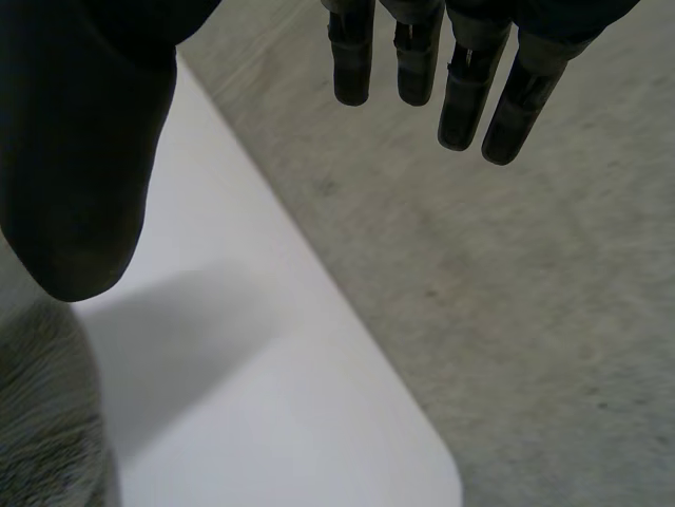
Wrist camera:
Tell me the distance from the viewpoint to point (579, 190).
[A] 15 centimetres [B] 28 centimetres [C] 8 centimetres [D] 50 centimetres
D
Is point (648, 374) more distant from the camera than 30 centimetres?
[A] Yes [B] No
A
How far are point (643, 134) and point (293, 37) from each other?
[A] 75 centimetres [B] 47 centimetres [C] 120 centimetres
B
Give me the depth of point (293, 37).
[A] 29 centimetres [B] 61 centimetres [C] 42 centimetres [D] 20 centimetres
B
